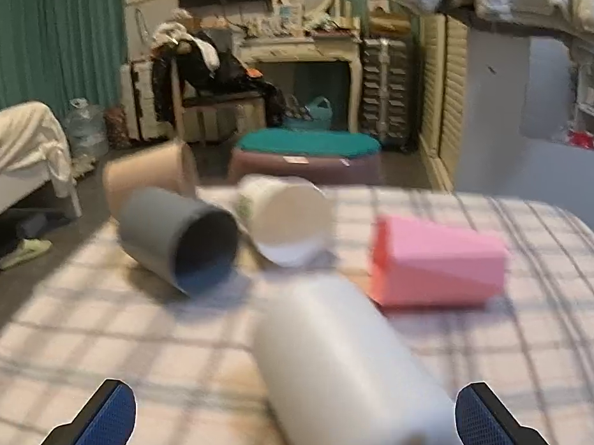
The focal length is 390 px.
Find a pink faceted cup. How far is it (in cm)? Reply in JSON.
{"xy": [437, 264], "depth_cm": 25.2}
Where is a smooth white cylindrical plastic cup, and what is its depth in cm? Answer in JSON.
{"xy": [348, 398], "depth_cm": 14.3}
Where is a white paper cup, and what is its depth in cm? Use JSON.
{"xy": [287, 219], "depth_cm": 32.6}
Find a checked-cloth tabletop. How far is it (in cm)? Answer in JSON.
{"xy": [552, 283], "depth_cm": 29.9}
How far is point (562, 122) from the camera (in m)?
2.50
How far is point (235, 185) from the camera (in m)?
0.83
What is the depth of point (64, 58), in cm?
276.2
